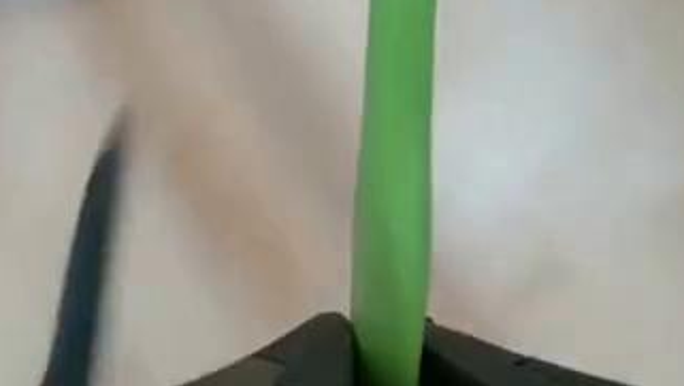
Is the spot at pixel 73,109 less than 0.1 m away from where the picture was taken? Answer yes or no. no
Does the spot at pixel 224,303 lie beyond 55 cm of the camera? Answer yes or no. no
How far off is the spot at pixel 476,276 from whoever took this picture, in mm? 256 mm
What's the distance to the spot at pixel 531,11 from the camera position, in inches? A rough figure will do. 11 in
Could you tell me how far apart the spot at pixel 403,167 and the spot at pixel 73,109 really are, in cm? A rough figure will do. 23 cm
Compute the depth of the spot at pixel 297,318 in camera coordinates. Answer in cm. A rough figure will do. 26 cm
